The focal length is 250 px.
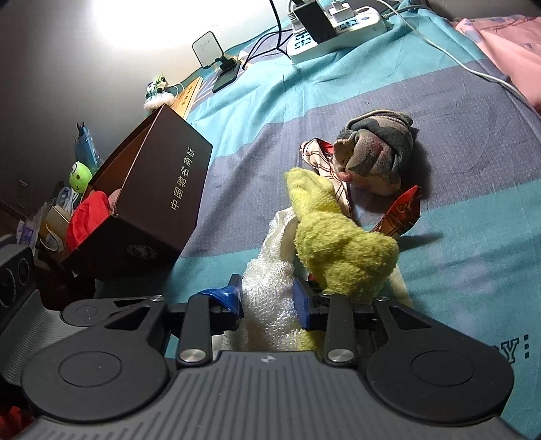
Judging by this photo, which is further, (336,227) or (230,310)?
(336,227)

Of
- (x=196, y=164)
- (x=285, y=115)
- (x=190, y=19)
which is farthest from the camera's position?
(x=190, y=19)

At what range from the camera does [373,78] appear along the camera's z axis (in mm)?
252

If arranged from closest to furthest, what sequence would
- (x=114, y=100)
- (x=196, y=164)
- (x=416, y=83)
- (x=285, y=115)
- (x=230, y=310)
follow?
(x=230, y=310) < (x=416, y=83) < (x=285, y=115) < (x=196, y=164) < (x=114, y=100)

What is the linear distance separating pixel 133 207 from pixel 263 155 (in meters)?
0.162

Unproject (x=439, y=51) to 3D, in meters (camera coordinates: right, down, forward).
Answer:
(0.211, -0.212, 0.207)

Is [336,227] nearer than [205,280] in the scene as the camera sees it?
Yes

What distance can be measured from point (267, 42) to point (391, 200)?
53.1 centimetres

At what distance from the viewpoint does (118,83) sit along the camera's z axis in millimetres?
645

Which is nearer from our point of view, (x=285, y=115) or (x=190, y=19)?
(x=285, y=115)

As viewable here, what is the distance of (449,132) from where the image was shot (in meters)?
0.170

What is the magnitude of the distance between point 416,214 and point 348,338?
108 millimetres

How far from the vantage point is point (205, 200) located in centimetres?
33.8

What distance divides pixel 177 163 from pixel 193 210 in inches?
2.67

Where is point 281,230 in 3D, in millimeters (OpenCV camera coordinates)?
(7, 5, 160)

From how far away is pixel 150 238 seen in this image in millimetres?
262

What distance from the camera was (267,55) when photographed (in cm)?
45.1

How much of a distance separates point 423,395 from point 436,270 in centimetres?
13.0

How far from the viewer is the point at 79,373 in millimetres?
38

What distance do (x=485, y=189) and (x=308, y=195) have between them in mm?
139

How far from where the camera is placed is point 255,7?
46.2cm

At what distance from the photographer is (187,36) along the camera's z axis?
53.5 cm

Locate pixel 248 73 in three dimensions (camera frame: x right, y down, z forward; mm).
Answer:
(-42, -291, 437)
